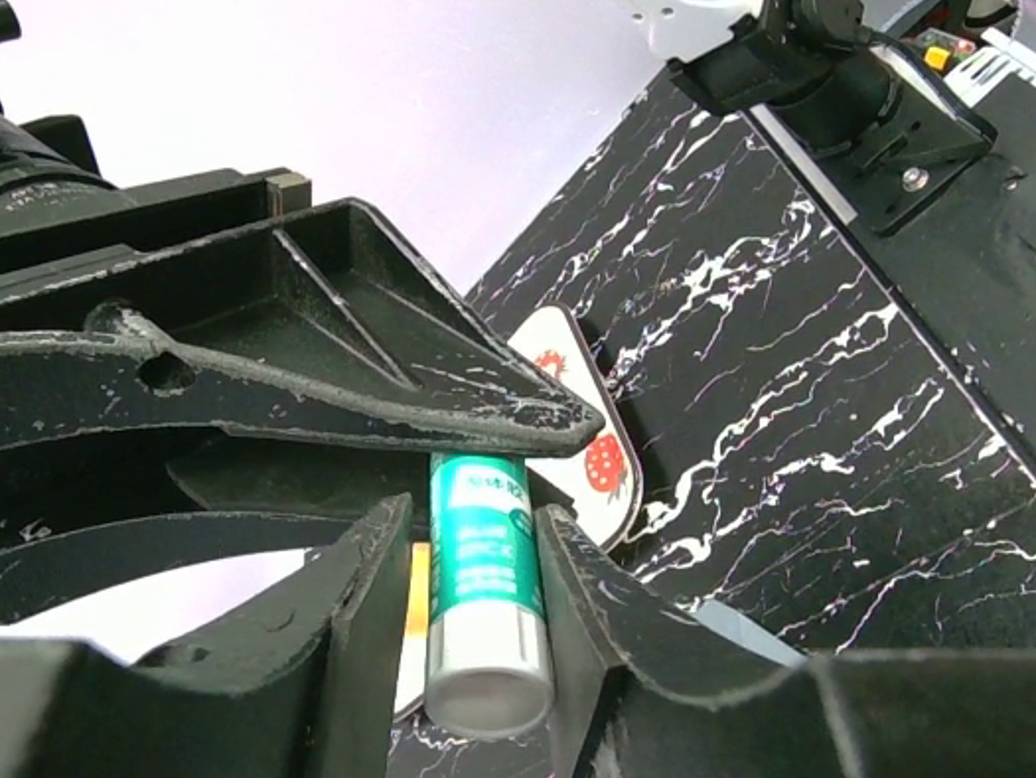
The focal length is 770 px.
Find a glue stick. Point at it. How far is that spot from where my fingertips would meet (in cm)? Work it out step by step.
Where the fingertips would meet: at (468, 525), depth ≈ 14.9 cm
Glue stick: at (490, 684), depth ≈ 11.6 cm
Ahead = object depth - fingertip depth = 11.6 - 14.9 = -3.3 cm
Right of the fingertips ≈ 0.4 cm
Down from the fingertips ≈ 2.0 cm
Distance = √(ahead² + right² + down²) = √((-3.3)² + 0.4² + 2.0²) = 3.9 cm
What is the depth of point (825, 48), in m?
0.430
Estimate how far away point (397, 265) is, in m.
0.174
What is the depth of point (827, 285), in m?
0.493
